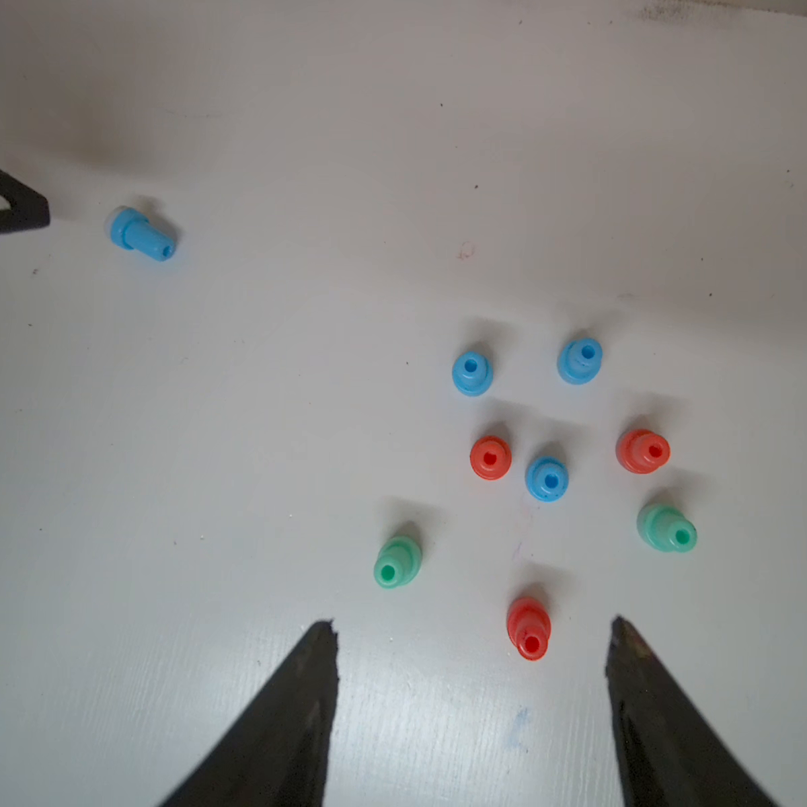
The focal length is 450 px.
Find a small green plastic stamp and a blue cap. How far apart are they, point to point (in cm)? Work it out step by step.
Small green plastic stamp: at (397, 567), depth ≈ 25.3 cm
Blue cap: at (581, 357), depth ≈ 26.5 cm
Difference in the image plane ≈ 15.3 cm
Depth difference = 26.5 − 25.3 = 1.2 cm
Straight-line distance = √(difference in the image plane² + depth difference²) = √(15.3² + 1.2²) = 15.3 cm
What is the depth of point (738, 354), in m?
0.298
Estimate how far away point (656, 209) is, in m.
0.311
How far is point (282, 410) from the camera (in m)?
0.300
